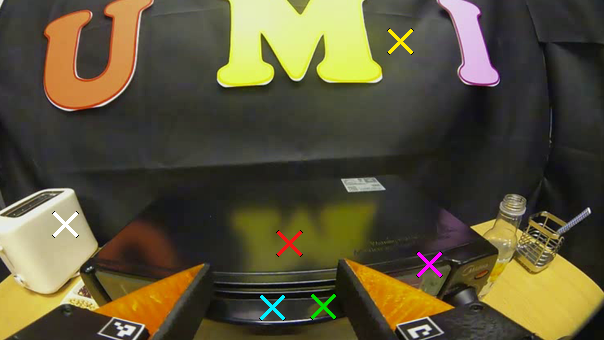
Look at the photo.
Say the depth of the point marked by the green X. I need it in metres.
0.130m

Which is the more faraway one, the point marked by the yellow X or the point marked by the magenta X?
The point marked by the yellow X

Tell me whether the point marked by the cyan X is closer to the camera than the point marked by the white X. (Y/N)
Y

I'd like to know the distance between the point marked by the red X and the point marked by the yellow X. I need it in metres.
0.536m

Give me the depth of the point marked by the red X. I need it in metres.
0.180m

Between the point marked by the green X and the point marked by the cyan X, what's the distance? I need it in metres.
0.029m

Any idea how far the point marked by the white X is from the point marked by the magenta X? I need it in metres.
0.493m

